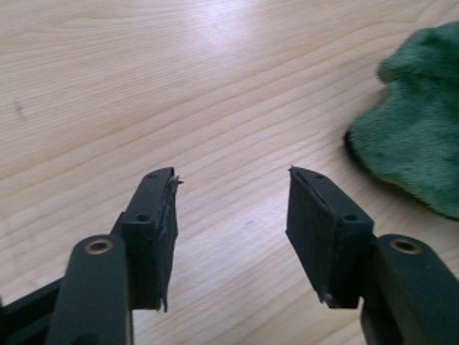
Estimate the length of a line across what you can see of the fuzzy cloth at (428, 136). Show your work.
True size ≈ 8.4 cm
Edge pixels: (428, 29), (428, 205)
Apparent size = 205 - 29 = 176 px
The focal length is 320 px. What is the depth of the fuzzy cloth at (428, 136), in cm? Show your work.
Depth = focal length × true size / apparent size = 320 × 8.4 / 176 = 15.3 cm
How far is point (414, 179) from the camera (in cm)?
14.2
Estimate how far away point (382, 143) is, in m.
0.151
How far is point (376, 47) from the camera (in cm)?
22.7
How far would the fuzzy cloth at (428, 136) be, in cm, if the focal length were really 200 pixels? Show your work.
Depth = focal length × true size / apparent size = 200 × 8.4 / 176 = 9.5 cm
